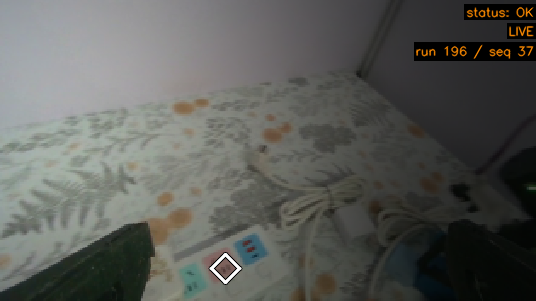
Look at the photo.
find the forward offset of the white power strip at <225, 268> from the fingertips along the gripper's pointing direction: Approx. 19.3 centimetres.
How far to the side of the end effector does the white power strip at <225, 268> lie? I'd say 8.3 centimetres left.
